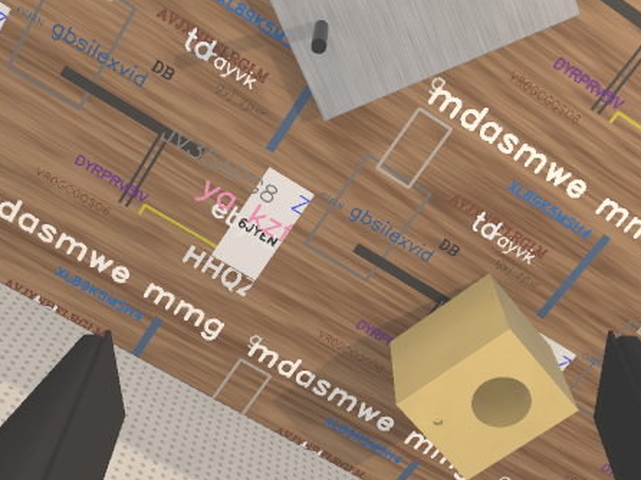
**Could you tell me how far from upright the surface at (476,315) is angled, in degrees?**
0

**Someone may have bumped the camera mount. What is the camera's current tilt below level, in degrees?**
66

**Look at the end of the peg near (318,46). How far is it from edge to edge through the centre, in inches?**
0.3

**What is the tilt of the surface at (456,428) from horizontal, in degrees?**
0

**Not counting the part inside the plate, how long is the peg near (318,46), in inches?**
2.2

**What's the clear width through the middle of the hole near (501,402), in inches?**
1.3

